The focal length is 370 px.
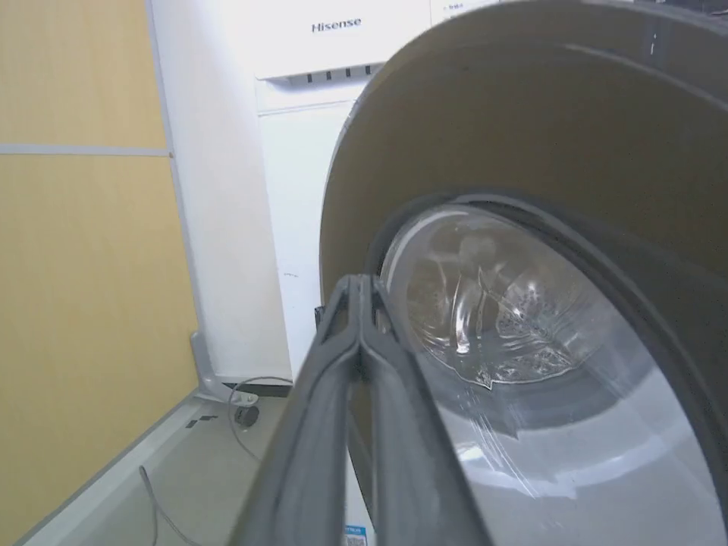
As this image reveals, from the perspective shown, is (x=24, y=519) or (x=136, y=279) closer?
(x=24, y=519)

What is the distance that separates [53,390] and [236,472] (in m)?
0.43

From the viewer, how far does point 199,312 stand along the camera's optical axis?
1126mm

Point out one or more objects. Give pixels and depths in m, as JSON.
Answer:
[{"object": "wood-panel wall", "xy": [23, 265], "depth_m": 0.664}]

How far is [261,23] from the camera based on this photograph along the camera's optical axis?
444mm

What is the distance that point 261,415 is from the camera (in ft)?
3.58

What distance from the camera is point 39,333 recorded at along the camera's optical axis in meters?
0.70

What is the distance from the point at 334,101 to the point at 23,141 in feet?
2.10

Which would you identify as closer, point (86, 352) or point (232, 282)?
point (86, 352)

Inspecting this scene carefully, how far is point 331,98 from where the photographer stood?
1.375 ft

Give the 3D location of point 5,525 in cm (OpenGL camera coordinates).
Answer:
(-64.2, -45.4, -63.0)

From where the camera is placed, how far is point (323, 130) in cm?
42.0

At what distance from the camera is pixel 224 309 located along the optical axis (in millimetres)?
1124

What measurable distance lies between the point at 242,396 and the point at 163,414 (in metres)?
0.21

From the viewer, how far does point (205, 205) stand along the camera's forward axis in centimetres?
103.8

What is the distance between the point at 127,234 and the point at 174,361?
1.218ft

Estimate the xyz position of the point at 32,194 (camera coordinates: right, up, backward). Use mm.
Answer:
(-624, 148, -675)

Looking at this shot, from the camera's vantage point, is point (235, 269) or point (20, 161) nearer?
point (20, 161)
